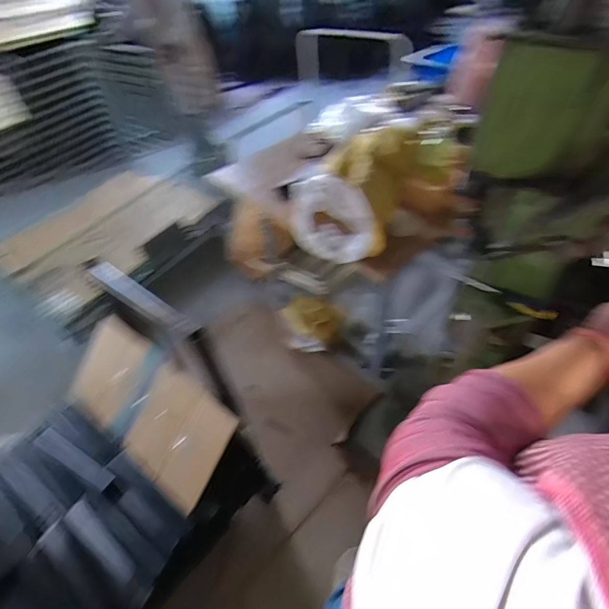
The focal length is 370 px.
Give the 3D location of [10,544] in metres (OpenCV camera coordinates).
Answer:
(-0.784, 0.641, 0.988)

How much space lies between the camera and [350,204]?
0.861m

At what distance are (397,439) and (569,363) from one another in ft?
0.651

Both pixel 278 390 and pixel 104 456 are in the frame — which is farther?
pixel 278 390

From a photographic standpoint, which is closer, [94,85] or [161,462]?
[161,462]

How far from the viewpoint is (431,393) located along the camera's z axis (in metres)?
0.350

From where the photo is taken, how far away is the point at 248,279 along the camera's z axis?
2.006 m

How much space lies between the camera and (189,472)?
38.91 inches

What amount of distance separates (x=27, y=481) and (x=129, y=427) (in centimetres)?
36.7

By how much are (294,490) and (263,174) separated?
47.71 inches

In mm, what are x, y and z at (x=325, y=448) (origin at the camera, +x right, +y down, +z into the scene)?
(81, 564, 1453)

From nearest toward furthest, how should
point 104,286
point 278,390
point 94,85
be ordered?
point 104,286, point 278,390, point 94,85

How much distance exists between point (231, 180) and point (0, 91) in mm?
1623

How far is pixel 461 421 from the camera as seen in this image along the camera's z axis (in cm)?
30.4

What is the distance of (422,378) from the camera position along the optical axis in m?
1.612

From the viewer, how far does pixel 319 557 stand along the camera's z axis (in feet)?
4.037

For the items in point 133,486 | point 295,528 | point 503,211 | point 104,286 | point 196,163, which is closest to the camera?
point 503,211

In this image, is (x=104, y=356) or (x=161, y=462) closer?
(x=161, y=462)

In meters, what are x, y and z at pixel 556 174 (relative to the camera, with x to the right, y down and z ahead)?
(0.239, -0.123, 0.351)

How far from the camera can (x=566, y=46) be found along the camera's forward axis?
289 mm

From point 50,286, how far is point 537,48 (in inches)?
66.55

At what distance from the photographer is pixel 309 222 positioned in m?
0.990

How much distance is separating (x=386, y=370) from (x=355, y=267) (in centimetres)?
75.8
